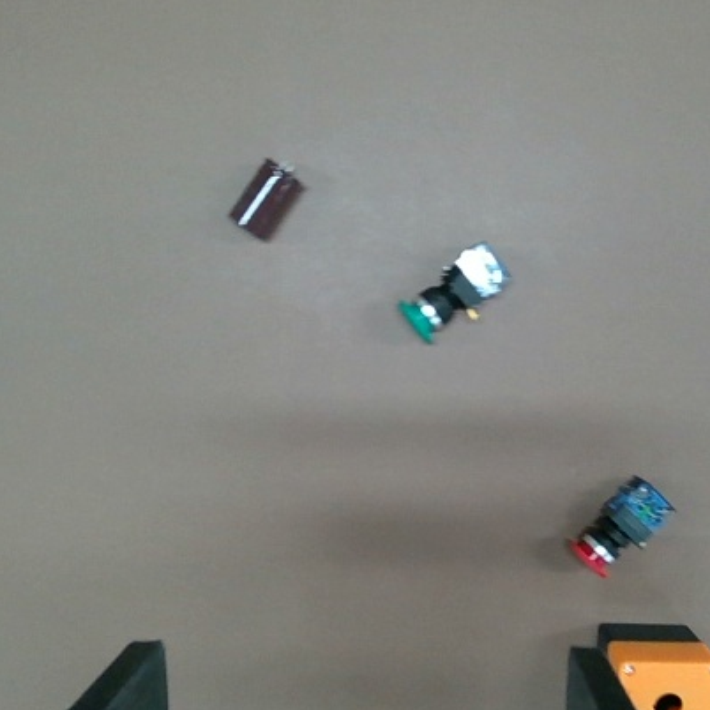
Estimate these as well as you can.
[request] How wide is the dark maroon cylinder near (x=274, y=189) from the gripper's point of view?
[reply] roughly 3.2 cm
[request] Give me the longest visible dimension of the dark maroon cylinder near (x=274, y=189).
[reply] roughly 5.4 cm
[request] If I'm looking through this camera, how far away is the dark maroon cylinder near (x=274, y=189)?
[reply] roughly 48.3 cm
